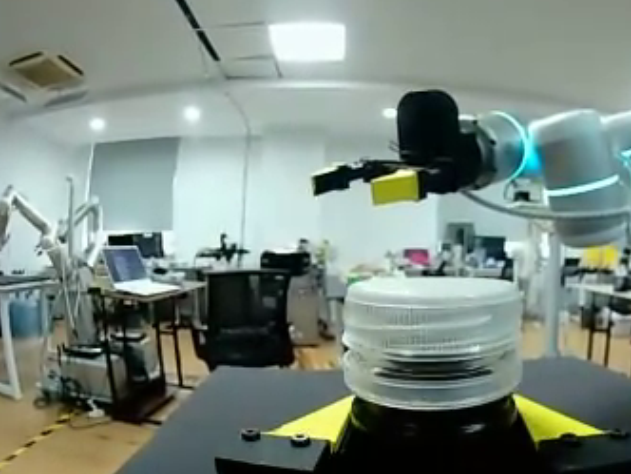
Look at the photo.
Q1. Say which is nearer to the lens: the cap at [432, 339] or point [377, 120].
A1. cap at [432, 339]

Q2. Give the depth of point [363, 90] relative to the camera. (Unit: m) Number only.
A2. 2.94

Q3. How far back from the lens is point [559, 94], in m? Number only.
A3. 2.68

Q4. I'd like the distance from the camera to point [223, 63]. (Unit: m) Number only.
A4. 2.68

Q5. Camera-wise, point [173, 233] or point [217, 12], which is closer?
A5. point [217, 12]

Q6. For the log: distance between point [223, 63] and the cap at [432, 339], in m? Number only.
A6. 2.97

